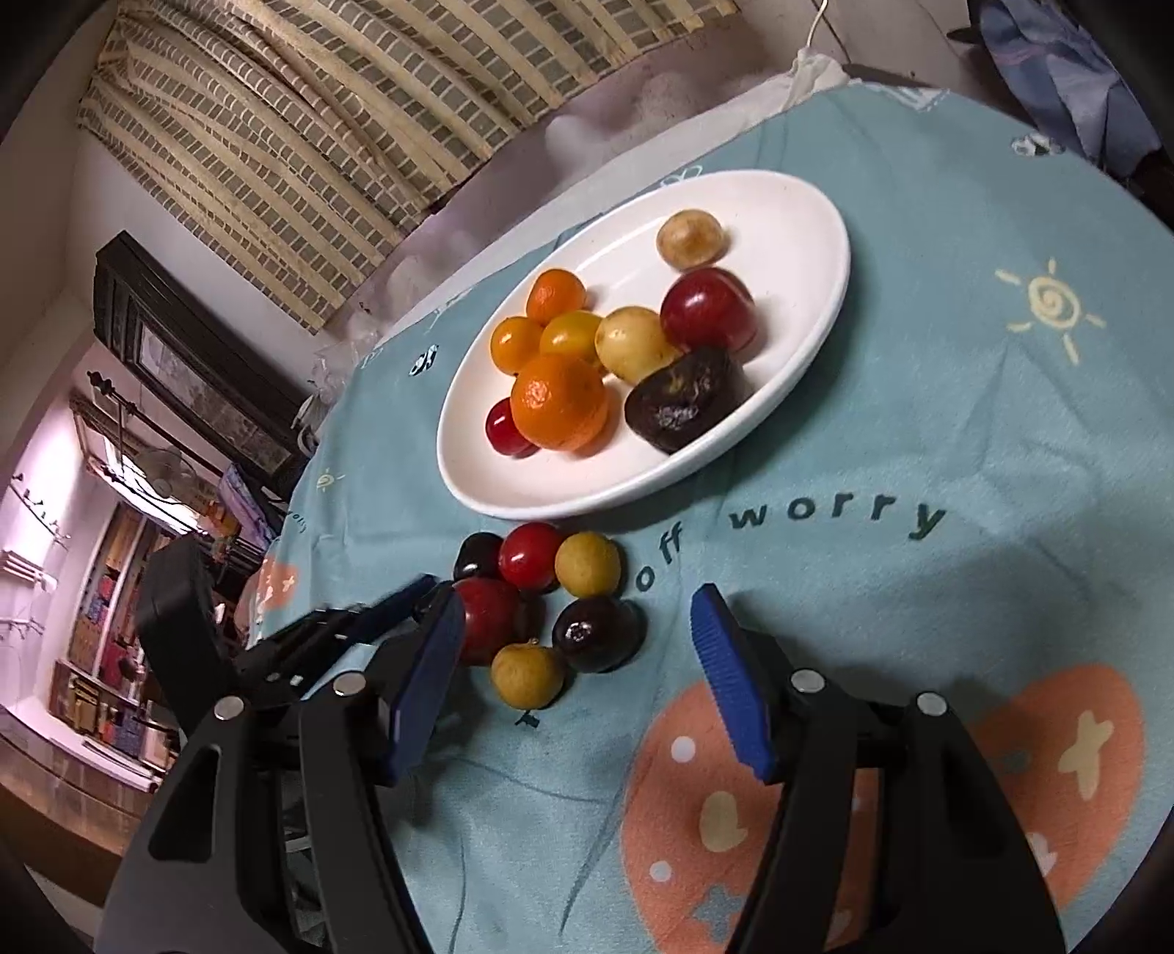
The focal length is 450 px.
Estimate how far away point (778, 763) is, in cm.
6.1
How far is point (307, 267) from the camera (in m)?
0.985
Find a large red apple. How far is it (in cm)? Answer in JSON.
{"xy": [489, 612], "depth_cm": 17.1}
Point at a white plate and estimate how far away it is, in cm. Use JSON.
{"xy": [799, 242], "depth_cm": 18.0}
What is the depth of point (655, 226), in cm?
27.5
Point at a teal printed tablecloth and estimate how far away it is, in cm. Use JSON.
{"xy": [954, 412], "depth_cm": 10.4}
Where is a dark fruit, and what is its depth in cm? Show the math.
Pixel: (596, 632)
Edges: (552, 635), (645, 635)
Apparent size = 645 - 552 = 93 px
Physical size ~ 3.2 cm
Distance = focal length * physical size / apparent size = 450 * 3.2 / 93 = 15.5 cm
